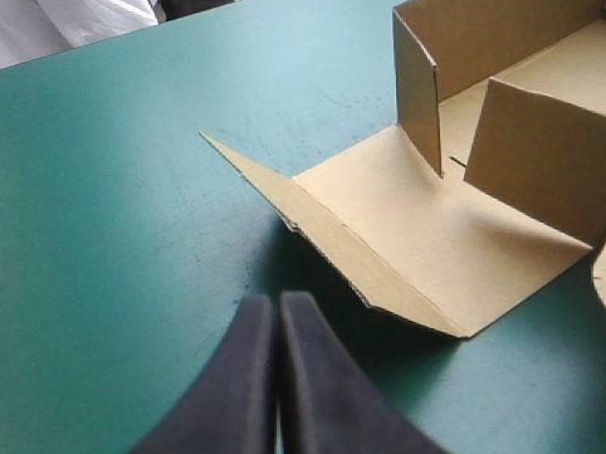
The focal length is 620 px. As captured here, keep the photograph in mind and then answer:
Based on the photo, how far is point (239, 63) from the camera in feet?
1.999

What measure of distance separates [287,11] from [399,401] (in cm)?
48.6

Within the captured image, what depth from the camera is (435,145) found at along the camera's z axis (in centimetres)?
42.8

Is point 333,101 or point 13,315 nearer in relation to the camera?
point 13,315

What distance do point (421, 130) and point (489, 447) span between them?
0.218 m

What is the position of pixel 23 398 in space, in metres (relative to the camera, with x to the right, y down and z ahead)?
(-0.160, 0.097, 0.359)

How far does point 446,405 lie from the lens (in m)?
0.325

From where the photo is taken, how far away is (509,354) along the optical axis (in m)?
0.342

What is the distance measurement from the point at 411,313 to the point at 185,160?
0.261 m

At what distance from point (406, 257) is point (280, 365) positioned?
0.304 metres

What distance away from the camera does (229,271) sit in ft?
1.343

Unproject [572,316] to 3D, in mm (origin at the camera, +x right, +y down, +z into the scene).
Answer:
(146, 48, 354)

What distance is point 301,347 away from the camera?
0.314 ft

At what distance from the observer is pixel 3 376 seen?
14.59 inches

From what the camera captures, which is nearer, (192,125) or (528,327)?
(528,327)

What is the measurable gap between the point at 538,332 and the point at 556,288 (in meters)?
0.034

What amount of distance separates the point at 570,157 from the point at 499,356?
113 millimetres

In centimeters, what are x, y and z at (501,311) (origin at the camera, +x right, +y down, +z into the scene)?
(11.0, 4.6, 36.1)

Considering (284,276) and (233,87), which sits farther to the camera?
(233,87)

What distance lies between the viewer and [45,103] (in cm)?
60.2

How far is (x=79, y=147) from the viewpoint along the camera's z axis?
0.538 meters
